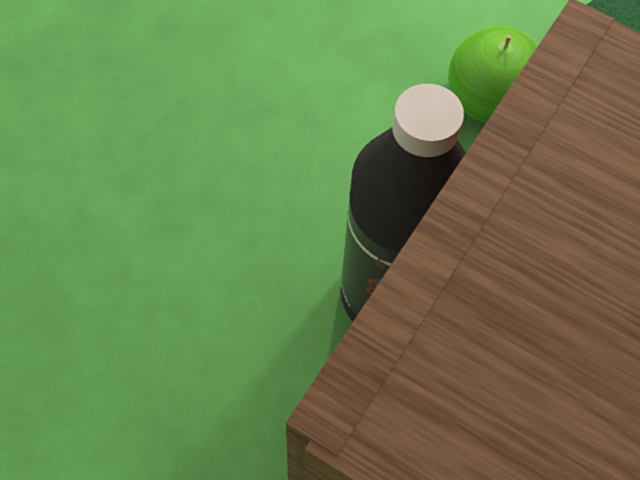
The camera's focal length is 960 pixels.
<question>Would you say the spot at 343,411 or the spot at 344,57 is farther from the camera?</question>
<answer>The spot at 344,57, it's more distant.</answer>
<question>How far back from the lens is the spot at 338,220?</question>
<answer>613 mm.</answer>
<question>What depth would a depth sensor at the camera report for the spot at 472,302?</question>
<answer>Estimated at 304 mm.</answer>
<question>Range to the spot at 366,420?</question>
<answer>Looks like 286 mm.</answer>
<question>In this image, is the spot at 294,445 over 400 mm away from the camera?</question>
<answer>no</answer>
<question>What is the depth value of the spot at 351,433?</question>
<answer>Its depth is about 284 mm.</answer>
